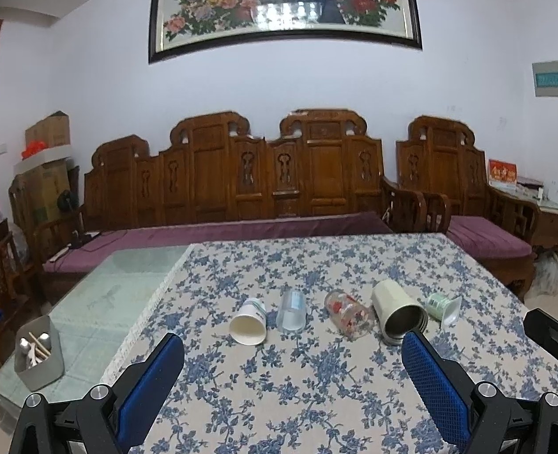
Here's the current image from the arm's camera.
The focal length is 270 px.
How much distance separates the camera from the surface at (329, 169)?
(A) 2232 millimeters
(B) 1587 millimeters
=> B
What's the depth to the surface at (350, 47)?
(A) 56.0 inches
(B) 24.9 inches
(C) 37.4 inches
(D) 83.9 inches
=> A
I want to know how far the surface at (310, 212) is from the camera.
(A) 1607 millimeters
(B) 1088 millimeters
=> A
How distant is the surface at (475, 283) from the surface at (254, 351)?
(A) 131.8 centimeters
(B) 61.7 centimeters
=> B
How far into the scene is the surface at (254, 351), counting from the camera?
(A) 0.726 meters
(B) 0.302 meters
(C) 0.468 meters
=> C
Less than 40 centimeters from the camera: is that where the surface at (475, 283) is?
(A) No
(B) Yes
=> A
